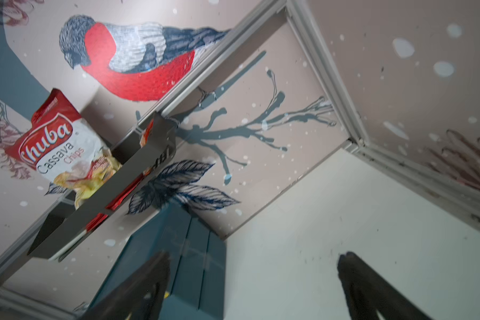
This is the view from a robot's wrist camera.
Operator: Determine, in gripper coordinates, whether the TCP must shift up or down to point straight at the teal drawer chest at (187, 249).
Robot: down
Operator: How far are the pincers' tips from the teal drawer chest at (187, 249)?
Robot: approximately 42.3 centimeters
